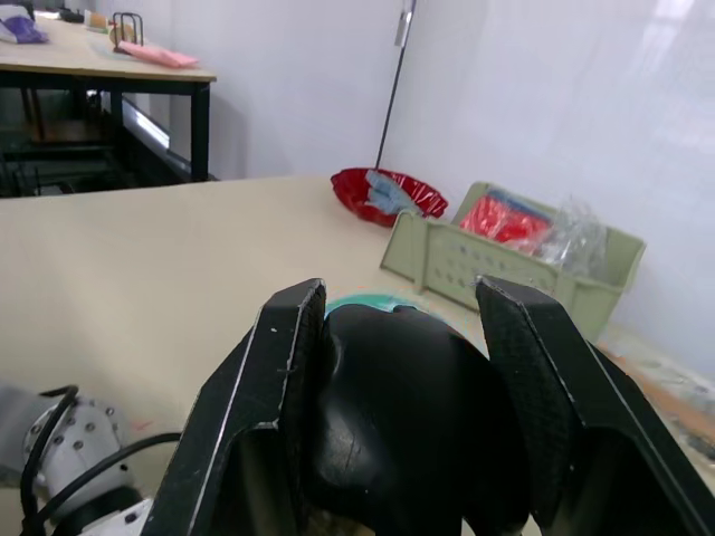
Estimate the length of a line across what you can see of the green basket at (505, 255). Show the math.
Physical size ≈ 28.9 cm
Edges: (398, 217), (619, 296)
Size in the image = √((619 − 398)² + (296 − 217)²) = 235 px
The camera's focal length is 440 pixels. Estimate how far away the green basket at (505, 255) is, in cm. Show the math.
Distance from the camera = focal length × physical size ÷ size in the image = 440 × 28.9 ÷ 235 = 54.1 cm
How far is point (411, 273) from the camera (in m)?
0.626
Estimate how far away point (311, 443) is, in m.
0.068
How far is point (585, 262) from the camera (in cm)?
55.8
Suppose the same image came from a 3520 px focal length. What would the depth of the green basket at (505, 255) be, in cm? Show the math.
Distance from the camera = focal length × physical size ÷ size in the image = 3520 × 28.9 ÷ 235 = 432.9 cm
